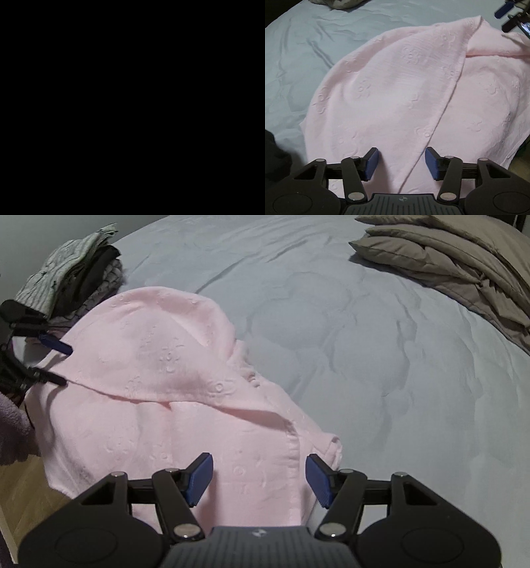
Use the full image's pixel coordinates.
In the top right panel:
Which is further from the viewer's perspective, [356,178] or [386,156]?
[386,156]

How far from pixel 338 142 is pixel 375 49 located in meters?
0.157

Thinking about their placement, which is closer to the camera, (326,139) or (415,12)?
(326,139)

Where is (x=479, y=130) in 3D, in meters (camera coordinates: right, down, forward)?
(0.099, 0.028, 0.172)

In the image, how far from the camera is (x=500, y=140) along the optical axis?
0.564 ft

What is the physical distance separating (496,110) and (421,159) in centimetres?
12.2

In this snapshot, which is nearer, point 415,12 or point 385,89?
point 385,89

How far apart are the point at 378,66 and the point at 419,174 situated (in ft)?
0.514

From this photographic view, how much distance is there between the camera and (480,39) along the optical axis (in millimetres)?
225

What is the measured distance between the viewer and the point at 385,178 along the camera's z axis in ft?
0.483

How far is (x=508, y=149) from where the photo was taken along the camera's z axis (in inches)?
7.69

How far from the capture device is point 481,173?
0.235ft

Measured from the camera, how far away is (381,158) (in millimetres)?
159

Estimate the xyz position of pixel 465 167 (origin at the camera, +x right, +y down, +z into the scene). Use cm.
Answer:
(4.3, 3.8, 8.7)

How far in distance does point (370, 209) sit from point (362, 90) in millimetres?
178

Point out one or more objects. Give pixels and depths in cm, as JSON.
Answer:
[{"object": "pale blue bed", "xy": [297, 42], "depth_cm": 46.8}, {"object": "pink embossed garment", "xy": [412, 91], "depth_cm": 20.0}]

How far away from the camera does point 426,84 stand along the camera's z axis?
204 mm

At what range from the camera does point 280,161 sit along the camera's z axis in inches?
5.78
